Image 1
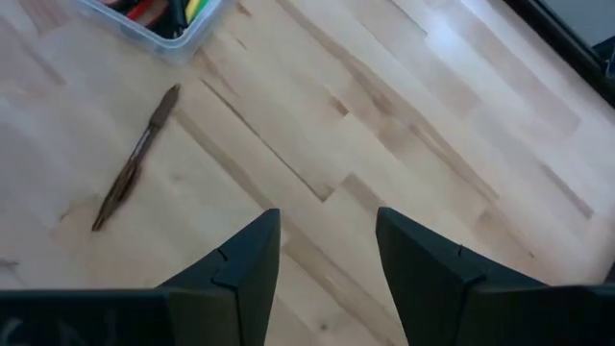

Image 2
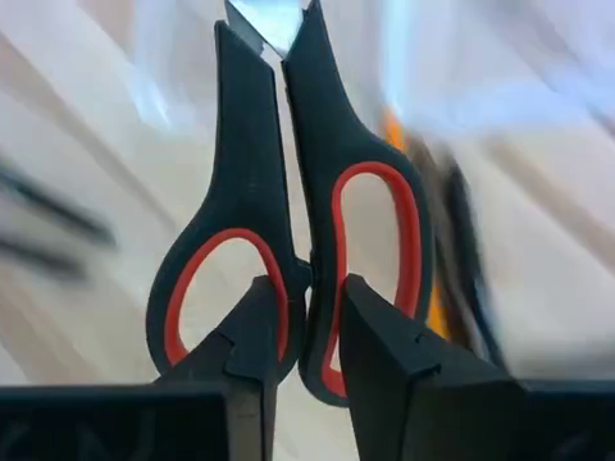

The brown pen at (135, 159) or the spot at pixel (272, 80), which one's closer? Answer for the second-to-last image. That's the brown pen at (135, 159).
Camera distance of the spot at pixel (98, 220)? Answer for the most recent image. Estimated at 233 millimetres.
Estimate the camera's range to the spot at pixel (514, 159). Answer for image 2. Looks like 205 millimetres.
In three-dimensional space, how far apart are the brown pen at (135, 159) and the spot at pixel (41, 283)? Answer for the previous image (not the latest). About 115 millimetres apart.
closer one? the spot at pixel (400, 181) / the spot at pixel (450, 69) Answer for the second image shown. That would be the spot at pixel (400, 181).
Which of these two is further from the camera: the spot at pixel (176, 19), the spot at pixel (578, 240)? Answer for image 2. The spot at pixel (176, 19) sits farther back.
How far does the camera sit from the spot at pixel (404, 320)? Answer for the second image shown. About 80 millimetres.
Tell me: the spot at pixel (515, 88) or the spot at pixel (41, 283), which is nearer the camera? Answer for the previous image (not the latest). The closer one is the spot at pixel (41, 283).
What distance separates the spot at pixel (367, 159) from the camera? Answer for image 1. Looks like 312 millimetres.
